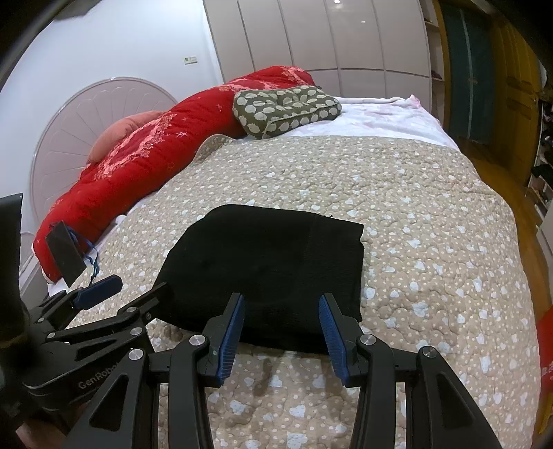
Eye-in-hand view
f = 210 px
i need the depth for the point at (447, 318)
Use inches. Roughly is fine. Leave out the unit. 6
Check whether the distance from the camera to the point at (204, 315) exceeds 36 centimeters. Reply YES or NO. NO
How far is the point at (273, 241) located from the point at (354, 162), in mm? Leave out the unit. 295
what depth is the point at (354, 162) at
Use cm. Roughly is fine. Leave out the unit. 40
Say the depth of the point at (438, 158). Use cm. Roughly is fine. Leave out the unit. 35
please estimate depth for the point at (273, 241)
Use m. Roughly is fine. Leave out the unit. 0.22
